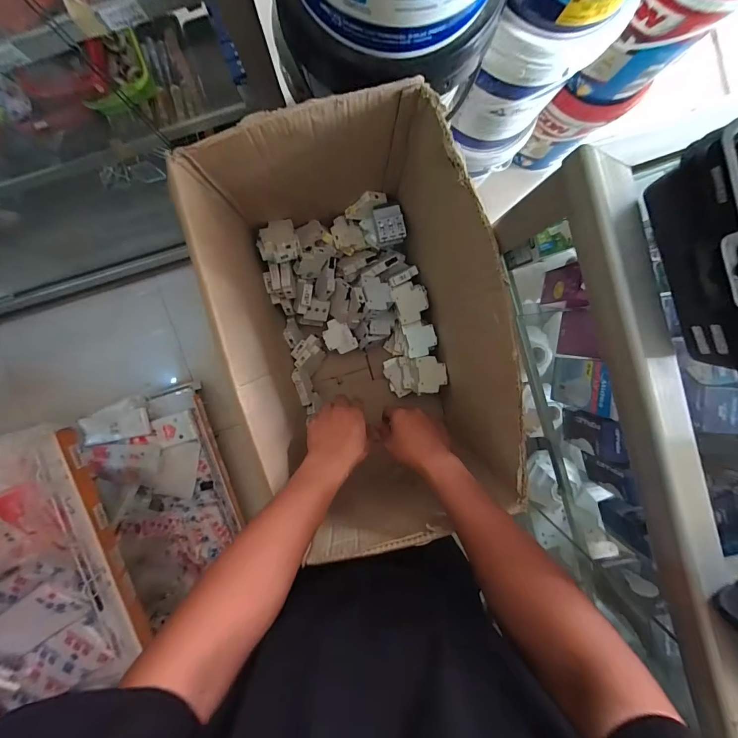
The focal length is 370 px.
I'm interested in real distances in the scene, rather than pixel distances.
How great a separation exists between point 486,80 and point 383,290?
483 millimetres

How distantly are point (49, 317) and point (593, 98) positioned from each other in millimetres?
1948

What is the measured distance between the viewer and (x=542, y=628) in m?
0.30

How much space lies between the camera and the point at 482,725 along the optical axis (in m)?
0.23

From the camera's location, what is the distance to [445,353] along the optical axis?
0.78m

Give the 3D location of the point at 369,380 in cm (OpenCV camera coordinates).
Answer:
(0.1, 2.8, 91.0)

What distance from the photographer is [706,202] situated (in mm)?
214

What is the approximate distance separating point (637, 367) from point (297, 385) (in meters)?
0.62

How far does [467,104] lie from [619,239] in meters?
0.76

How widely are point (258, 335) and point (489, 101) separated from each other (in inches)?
27.82

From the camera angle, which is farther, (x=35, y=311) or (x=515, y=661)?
(x=35, y=311)

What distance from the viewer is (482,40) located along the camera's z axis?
47.8 centimetres

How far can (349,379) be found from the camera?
908mm

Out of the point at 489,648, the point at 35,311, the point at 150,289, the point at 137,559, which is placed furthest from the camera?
the point at 150,289

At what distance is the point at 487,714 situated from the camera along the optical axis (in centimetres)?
23.5

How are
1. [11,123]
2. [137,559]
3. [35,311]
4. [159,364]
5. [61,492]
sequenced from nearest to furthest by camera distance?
[11,123] → [61,492] → [137,559] → [35,311] → [159,364]

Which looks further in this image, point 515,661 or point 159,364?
point 159,364

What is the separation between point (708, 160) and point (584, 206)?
8.1 centimetres

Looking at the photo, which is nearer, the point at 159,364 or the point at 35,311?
the point at 35,311

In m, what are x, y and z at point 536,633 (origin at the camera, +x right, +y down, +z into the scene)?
(0.139, 0.218, 0.302)

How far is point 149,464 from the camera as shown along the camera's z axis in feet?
3.85

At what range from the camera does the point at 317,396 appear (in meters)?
0.87

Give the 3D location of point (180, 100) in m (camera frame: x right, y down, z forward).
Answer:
(-0.452, -0.643, 0.877)
